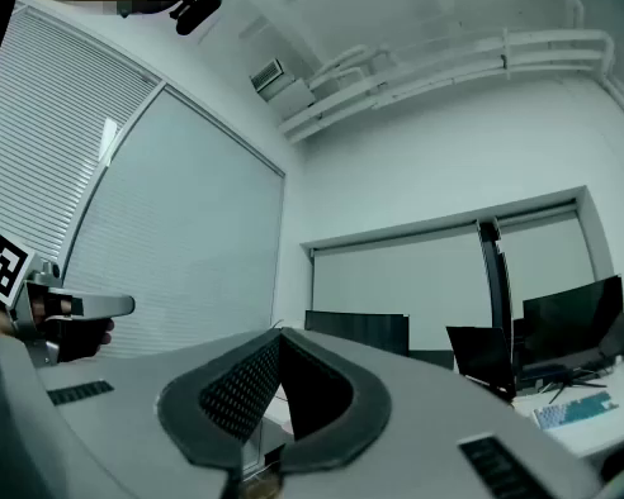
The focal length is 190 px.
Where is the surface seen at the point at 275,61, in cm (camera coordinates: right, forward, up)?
(-25.8, 123.4, 166.7)

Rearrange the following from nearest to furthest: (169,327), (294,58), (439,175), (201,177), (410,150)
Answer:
1. (169,327)
2. (201,177)
3. (439,175)
4. (410,150)
5. (294,58)

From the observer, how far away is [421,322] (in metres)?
1.162

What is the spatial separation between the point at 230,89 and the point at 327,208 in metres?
1.315

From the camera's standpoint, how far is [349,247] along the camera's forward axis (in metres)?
1.588

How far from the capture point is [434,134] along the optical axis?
4.150 feet

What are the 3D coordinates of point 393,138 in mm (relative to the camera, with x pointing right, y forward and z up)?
(723, 1456, 926)

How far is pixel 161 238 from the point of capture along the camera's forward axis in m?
0.732

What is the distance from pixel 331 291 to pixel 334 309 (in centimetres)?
14.4

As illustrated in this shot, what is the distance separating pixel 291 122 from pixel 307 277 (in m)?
1.454

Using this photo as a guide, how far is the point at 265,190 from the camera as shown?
1.424 m

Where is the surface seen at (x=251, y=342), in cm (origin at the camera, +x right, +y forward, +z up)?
(-3.0, 9.1, -4.9)

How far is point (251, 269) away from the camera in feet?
3.926

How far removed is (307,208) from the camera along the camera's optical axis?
1.752m

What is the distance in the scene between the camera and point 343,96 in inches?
51.76

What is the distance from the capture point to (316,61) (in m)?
1.580

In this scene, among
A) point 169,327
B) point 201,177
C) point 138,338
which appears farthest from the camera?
point 201,177

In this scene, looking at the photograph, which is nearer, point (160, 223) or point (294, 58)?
point (160, 223)

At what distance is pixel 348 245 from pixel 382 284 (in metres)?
0.422

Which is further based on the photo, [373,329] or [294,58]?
[294,58]

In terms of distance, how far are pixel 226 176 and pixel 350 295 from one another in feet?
4.069

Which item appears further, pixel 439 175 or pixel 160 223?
pixel 439 175

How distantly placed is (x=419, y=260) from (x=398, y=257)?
0.142 m
